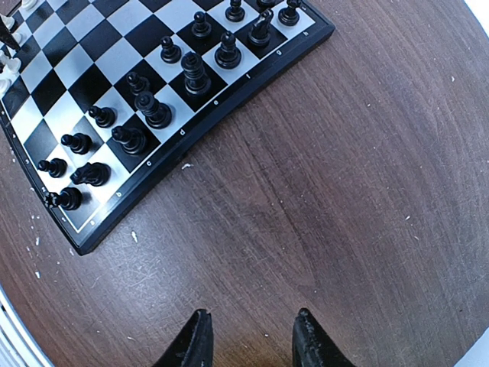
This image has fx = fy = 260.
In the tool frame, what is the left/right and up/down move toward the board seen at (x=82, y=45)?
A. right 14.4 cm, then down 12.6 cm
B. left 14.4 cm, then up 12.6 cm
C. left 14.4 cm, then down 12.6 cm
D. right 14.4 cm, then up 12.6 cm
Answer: B. left 14.4 cm, then up 12.6 cm
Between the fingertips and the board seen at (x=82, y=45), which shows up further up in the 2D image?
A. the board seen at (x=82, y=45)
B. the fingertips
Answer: A. the board seen at (x=82, y=45)
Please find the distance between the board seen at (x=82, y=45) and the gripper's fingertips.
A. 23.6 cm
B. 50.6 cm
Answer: A. 23.6 cm
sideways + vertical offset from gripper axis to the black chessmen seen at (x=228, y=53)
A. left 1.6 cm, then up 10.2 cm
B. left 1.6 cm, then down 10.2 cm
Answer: A. left 1.6 cm, then up 10.2 cm
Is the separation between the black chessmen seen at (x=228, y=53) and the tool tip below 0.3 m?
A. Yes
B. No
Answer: A. Yes
